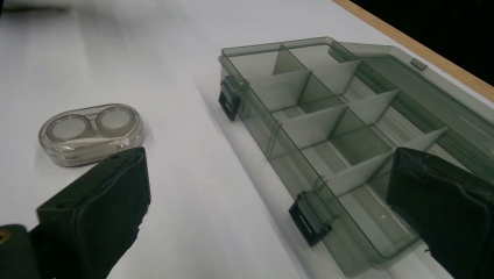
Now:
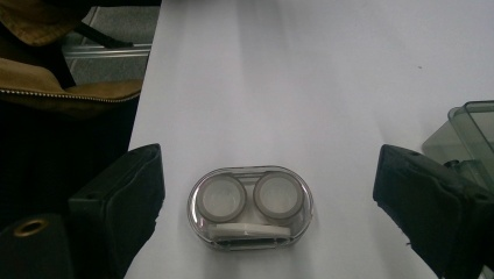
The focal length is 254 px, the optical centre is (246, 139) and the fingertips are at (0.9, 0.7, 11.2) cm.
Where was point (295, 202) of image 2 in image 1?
[128, 121]
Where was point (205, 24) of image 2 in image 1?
[51, 36]
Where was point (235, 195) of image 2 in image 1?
[80, 124]
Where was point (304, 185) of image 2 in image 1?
[135, 111]
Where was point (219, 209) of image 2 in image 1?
[66, 134]
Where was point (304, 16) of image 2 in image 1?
[139, 27]
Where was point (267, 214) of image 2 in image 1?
[106, 130]
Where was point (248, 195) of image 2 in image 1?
[91, 123]
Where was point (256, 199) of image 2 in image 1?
[98, 124]
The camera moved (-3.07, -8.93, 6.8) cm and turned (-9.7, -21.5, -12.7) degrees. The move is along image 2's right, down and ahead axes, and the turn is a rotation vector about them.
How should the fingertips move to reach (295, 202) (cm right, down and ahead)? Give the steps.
Same point in image 1: (128, 121)
Lens distortion: small
Corrected for the turn = (128, 121) rotated by (9.7, 21.5, 12.7) degrees = (239, 66)
Parallax in y = 66 - 202 = -136 px
Pixels from centre = 66 - 139 = -73 px
Depth = (focal length * move down - pixels from centre * move ahead) / parallax = (254 * (-8.93) - (-73) * 6.8) / (-136) = (-2268.22 - (-496.4)) / (-136) = -1771.82 / (-136) = 13.0 cm
Right of the camera = (x - centre x) * depth / focal length = (295 - 246) * 13.0 / 254 = 2.5 cm
Down from the camera = (y - centre y) * depth / focal length = (202 - 139) * 13.0 / 254 = 3.2 cm
Offset = (right, down, depth) - fingertips = (2.5, 3.2, 13.0) - (0.9, 0.7, 11.2) = (1.6, 2.5, 1.8) cm
Between the fingers? no
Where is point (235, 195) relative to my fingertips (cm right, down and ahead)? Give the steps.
Same point in image 1: (80, 124)
Lens distortion: small
Corrected for the turn = (80, 124) rotated by (9.7, 21.5, 12.7) degrees = (201, 63)
Parallax in y = 63 - 195 = -132 px
Pixels from centre = 63 - 139 = -76 px
Depth = (focal length * move down - pixels from centre * move ahead) / parallax = (254 * (-8.93) - (-76) * 6.8) / (-132) = (-2268.22 - (-516.8)) / (-132) = -1751.42 / (-132) = 13.3 cm
Right of the camera = (x - centre x) * depth / focal length = (235 - 246) * 13.3 / 254 = -0.6 cm
Down from the camera = (y - centre y) * depth / focal length = (195 - 139) * 13.3 / 254 = 2.9 cm
Offset = (right, down, depth) - fingertips = (-0.6, 2.9, 13.3) - (0.9, 0.7, 11.2) = (-1.5, 2.2, 2.1) cm
Between the fingers? no
